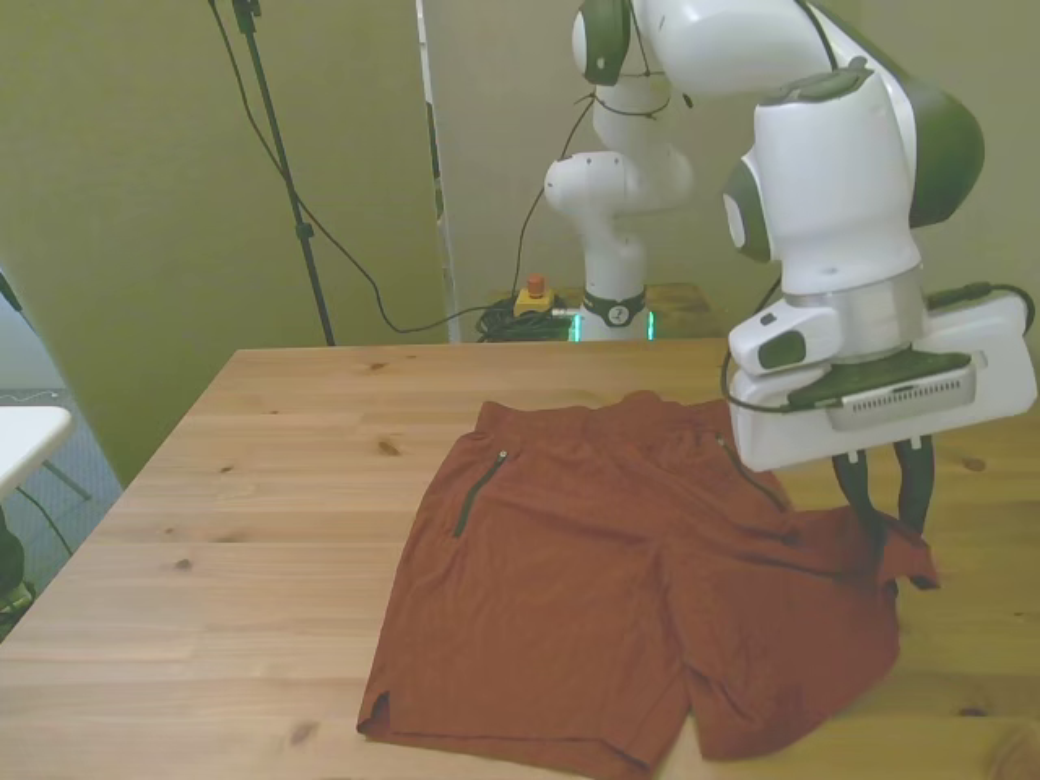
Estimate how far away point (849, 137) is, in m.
0.379
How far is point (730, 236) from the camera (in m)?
0.538
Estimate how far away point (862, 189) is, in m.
0.385
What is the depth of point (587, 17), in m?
0.731
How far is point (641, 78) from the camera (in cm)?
78.1
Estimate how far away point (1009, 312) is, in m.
0.419
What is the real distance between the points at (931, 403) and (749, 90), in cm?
34.8
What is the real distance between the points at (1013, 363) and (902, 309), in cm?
9.4
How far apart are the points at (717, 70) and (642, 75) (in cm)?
19.4
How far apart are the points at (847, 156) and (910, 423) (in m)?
0.191
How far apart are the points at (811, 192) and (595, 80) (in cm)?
46.9
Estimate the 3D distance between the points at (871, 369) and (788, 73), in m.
0.316
